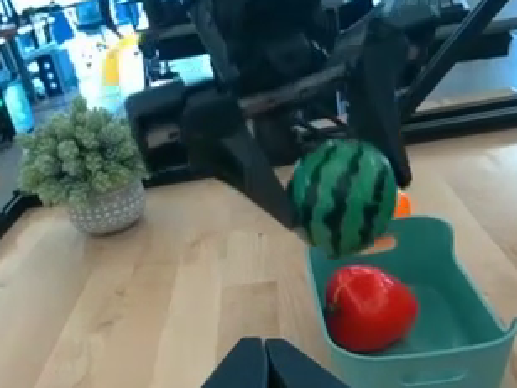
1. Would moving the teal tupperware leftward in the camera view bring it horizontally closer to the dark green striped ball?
yes
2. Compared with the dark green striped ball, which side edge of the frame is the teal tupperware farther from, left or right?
left
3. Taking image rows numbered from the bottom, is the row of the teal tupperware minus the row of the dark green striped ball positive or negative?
negative
